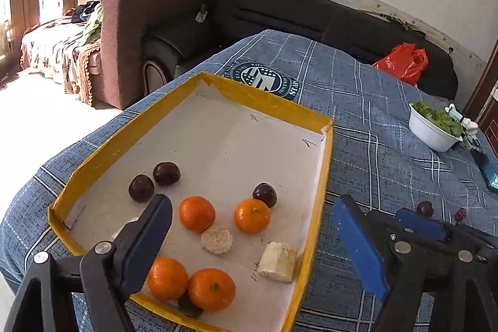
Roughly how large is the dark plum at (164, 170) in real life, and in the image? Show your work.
Real size ≈ 2.6 cm
Edge pixels: (161, 162), (171, 185)
Apparent size = √((171 - 161)² + (185 - 162)²) = 25 px
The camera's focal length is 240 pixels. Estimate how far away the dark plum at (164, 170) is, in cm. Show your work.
Distance from the camera = focal length × real size / apparent size = 240 × 2.6 / 25 = 25.0 cm
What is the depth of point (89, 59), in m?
1.22
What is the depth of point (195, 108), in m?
0.36
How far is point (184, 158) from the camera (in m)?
0.28
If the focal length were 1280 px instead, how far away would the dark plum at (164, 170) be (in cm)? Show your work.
Distance from the camera = focal length × real size / apparent size = 1280 × 2.6 / 25 = 133.1 cm
